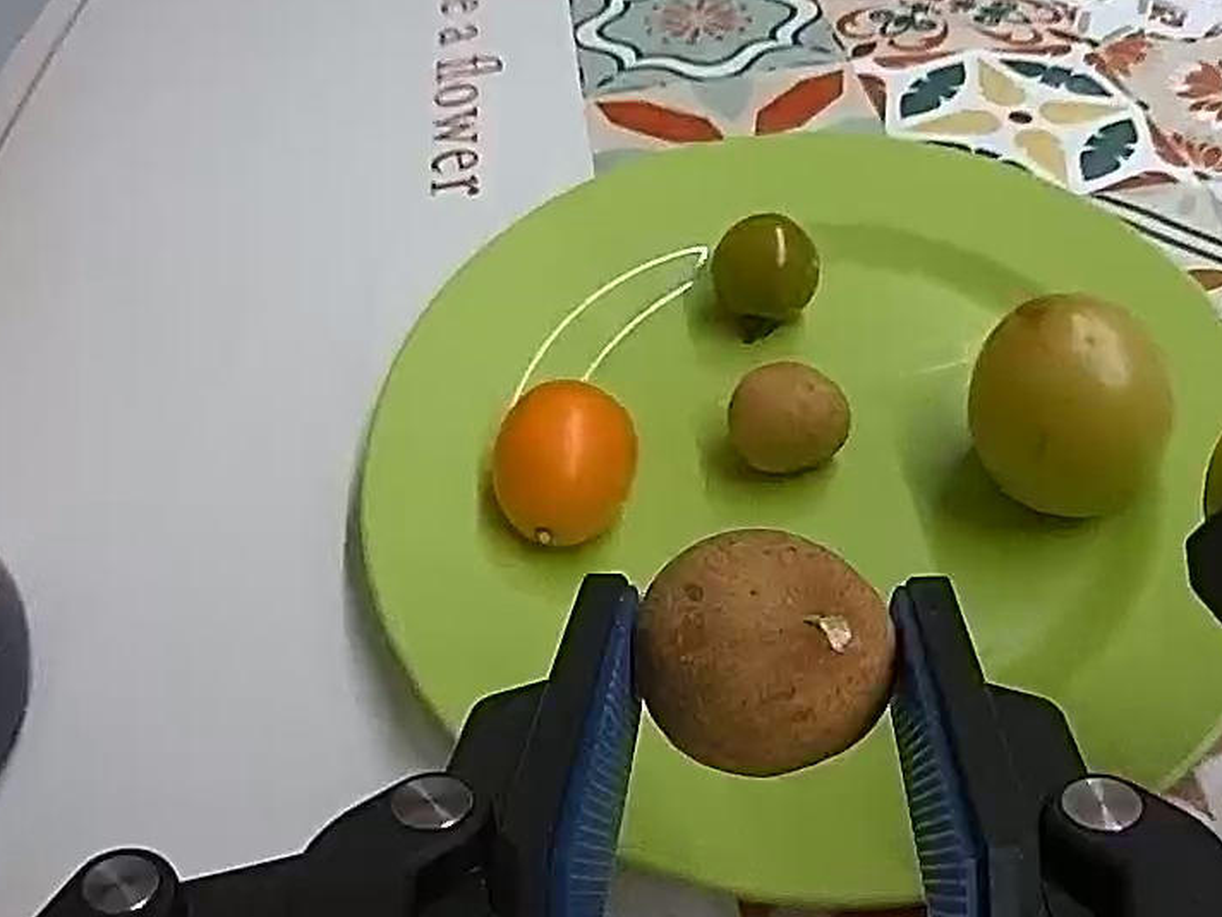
**Suppose the small brown fruit @ (785, 416) was accidentally set down in the large yellow-green fruit @ (1068, 402)'s spot. To return it, should it go right or left in this view?**
left

**Looking from the camera, where would a wedge on the rough brown fruit @ (766, 648) stop it from drifting sideways into the orange fruit @ (567, 462), left or right?**
left

**If something is placed just right of the rough brown fruit @ (766, 648) in the picture, is it on the side of the rough brown fruit @ (766, 648) that faces the orange fruit @ (567, 462)?**
no

